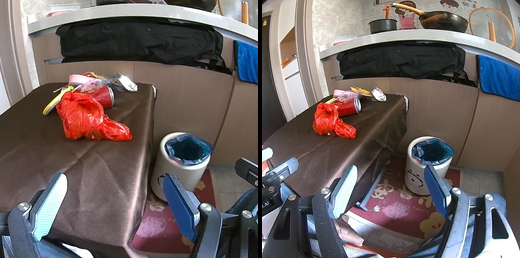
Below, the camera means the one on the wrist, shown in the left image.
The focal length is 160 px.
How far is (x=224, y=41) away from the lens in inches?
17.89

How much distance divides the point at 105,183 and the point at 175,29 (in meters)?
0.553

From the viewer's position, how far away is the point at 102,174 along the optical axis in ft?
0.824

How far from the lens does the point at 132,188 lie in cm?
23.3

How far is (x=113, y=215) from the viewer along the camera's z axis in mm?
192

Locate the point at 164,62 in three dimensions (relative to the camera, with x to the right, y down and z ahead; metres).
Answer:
(0.138, -0.254, 0.551)

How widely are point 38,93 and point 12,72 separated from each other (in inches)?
7.55

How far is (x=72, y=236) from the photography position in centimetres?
16.3

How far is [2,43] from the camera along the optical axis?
455mm

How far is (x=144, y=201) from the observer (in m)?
0.261

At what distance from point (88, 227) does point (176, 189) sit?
0.145 meters

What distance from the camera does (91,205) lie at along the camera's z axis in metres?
0.201

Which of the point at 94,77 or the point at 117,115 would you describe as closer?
the point at 117,115

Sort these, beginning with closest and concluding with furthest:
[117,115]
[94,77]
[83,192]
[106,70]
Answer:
[83,192], [117,115], [94,77], [106,70]

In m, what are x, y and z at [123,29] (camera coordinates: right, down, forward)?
(-0.014, -0.372, 0.499)

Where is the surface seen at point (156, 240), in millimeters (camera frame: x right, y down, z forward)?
(131, 478, 545)

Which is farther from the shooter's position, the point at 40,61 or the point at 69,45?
the point at 40,61

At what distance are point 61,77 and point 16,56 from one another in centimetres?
25.3

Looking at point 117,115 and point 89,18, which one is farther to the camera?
point 89,18

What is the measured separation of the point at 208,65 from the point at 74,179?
60.5 cm

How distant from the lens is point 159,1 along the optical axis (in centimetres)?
79.0

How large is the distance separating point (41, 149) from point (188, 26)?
0.619m

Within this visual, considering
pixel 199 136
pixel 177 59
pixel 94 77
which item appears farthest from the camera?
pixel 199 136
